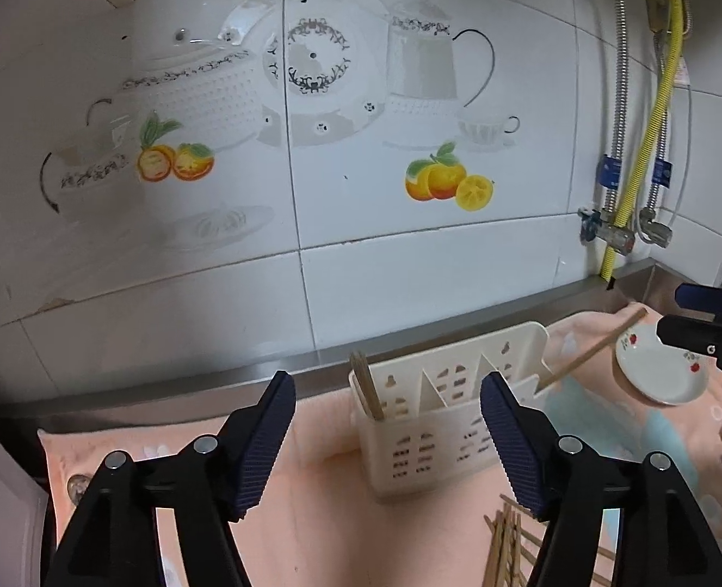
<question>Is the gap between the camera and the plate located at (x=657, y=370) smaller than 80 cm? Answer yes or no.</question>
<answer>yes</answer>
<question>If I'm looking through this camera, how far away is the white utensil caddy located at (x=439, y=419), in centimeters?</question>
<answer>That's 23.0 cm.</answer>
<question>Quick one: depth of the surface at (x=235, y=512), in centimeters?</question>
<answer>It's roughly 6.6 cm from the lens.</answer>
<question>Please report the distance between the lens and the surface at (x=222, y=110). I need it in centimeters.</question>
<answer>Somewhere near 21.1 cm.</answer>
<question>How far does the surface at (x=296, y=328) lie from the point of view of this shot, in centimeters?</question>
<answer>32.0 cm, roughly.</answer>
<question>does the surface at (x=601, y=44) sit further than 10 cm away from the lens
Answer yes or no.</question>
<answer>yes</answer>
